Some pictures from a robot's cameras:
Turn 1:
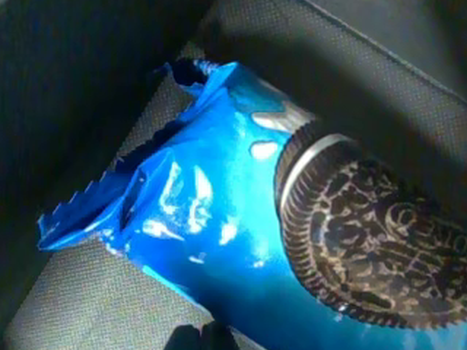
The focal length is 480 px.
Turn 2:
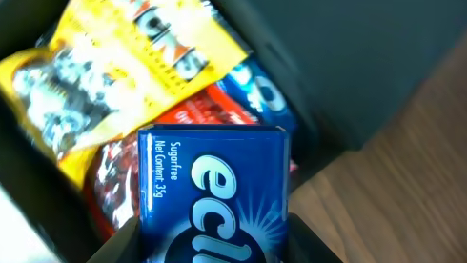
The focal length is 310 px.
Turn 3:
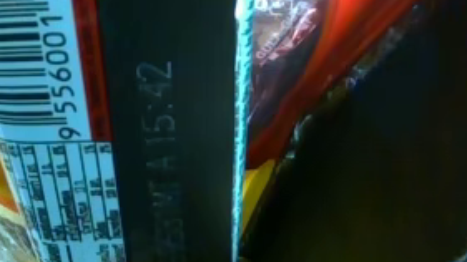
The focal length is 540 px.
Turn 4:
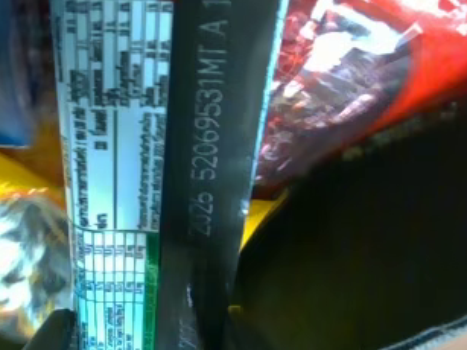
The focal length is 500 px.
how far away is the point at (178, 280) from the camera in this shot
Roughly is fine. 9 cm
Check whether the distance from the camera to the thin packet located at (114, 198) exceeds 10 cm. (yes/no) no
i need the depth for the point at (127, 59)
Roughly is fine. 6 cm
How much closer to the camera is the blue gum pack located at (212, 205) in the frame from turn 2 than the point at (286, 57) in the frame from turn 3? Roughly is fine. 2 cm
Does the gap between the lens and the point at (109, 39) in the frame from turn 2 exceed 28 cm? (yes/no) no
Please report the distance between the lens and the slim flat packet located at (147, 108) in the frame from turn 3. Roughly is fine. 6 cm
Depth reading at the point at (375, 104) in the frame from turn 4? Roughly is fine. 10 cm
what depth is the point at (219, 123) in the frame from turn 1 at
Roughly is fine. 8 cm
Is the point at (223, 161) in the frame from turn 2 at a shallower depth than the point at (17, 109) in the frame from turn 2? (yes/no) yes
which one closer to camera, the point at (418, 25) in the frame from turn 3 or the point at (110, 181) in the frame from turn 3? the point at (110, 181) in the frame from turn 3
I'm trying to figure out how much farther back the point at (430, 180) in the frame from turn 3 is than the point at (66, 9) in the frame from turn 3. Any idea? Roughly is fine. 4 cm
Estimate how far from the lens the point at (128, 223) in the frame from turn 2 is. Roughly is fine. 8 cm
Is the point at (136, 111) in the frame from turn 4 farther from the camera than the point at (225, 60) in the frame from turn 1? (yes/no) no
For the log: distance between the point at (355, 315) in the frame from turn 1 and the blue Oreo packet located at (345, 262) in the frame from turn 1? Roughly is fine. 1 cm
